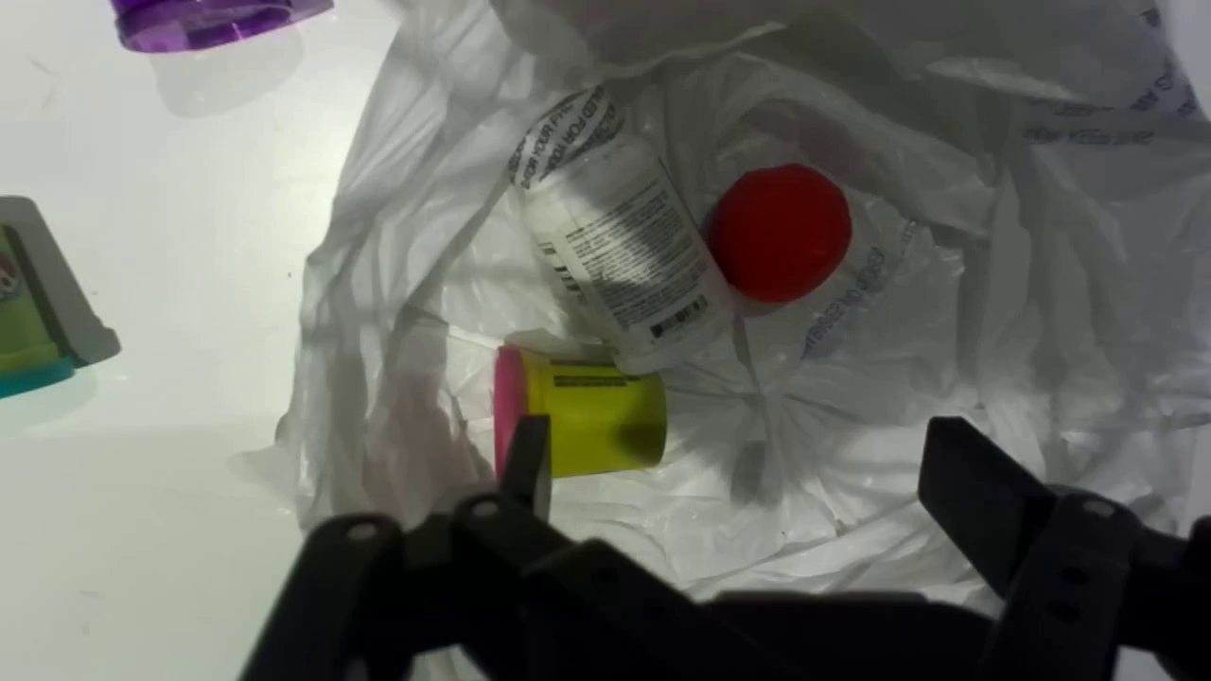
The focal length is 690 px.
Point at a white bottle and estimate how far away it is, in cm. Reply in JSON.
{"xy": [607, 218], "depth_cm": 18.9}
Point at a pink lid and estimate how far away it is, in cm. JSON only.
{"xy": [511, 395], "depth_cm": 21.8}
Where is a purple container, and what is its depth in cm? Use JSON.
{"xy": [200, 31], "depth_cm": 20.8}
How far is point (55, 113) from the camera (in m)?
0.223
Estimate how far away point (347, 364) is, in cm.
23.3
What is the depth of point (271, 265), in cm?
24.3
